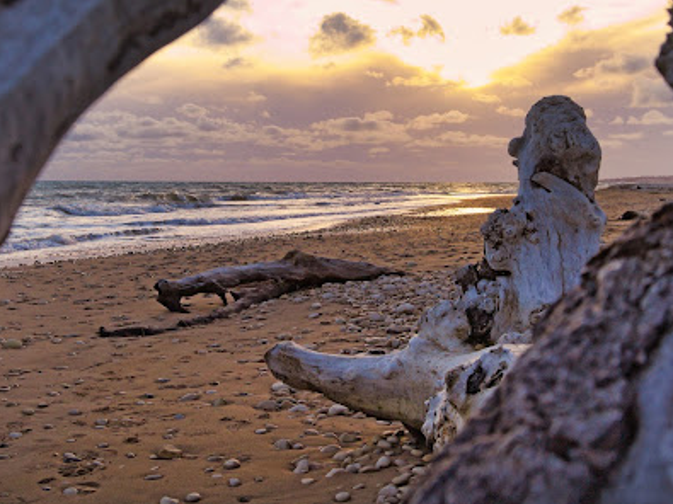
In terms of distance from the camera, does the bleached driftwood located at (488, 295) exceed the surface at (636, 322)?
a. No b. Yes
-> b
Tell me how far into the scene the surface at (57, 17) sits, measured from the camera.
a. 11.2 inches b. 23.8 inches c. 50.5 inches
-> c
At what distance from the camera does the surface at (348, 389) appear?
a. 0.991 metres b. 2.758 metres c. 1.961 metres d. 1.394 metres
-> c
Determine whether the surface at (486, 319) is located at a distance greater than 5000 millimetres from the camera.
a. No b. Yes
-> a
